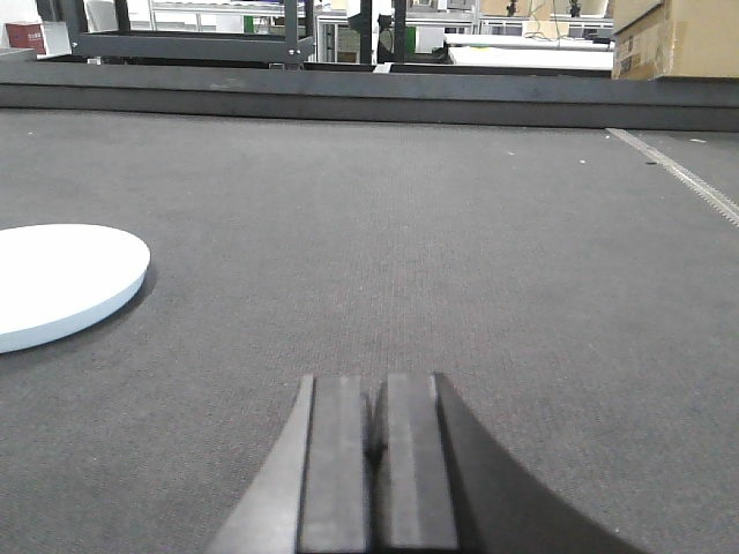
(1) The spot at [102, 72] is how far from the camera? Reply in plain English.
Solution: The spot at [102, 72] sits 40.9 in from the camera.
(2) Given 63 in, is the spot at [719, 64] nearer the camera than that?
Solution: yes
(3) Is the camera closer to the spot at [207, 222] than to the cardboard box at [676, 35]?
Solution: yes
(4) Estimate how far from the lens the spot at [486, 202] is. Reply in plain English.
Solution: The distance from the camera to the spot at [486, 202] is 25.7 in.
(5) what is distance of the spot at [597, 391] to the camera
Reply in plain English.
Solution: Relative to the camera, the spot at [597, 391] sits at a depth of 13.6 in.
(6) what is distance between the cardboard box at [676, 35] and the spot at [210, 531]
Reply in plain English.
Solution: Straight-line distance, the cardboard box at [676, 35] to the spot at [210, 531]: 38.7 in.
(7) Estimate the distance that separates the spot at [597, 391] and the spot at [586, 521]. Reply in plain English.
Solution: Between the spot at [597, 391] and the spot at [586, 521], the distance is 11.6 in.
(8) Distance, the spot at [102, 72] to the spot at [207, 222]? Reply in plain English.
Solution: The actual distance between the spot at [102, 72] and the spot at [207, 222] is close to 24.9 in.
